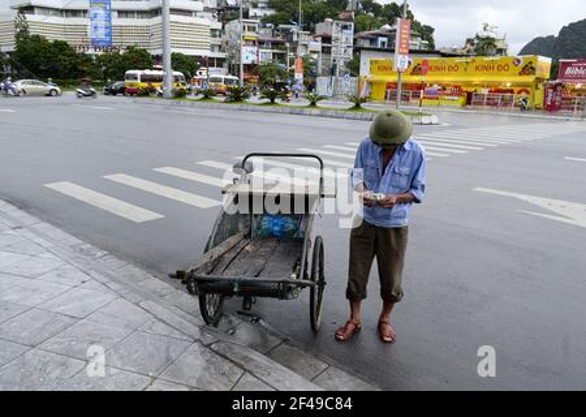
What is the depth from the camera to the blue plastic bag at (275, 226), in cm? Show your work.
Opposite edges: (258, 224), (297, 228)
True size parallel to the image plane ≈ 33.2 cm
Apparent size = sqrt((297 - 258)^2 + (228 - 224)^2) = 39 px
Focal length ≈ 500 px
Depth = focal length * true size / apparent size = 500 * 33.2 / 39 = 425.6 cm
